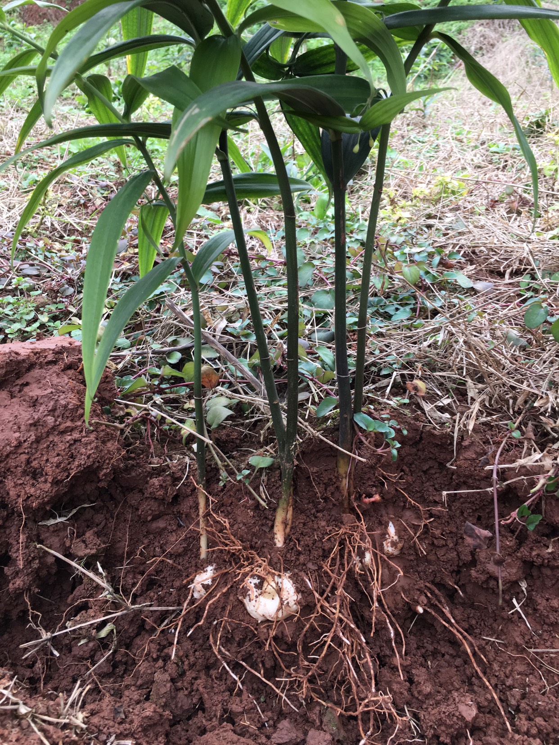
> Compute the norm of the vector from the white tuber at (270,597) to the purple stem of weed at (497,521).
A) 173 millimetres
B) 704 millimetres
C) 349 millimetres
A
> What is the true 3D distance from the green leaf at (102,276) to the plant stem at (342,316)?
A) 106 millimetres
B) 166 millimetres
B
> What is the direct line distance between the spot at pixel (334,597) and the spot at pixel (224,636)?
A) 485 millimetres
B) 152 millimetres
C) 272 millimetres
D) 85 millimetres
D
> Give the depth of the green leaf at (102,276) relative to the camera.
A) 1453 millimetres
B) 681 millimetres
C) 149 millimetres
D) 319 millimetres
D
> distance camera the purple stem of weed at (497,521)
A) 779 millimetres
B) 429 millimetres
B
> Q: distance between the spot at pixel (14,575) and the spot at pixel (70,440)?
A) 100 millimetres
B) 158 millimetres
A
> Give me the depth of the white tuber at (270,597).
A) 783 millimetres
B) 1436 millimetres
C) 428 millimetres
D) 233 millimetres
C
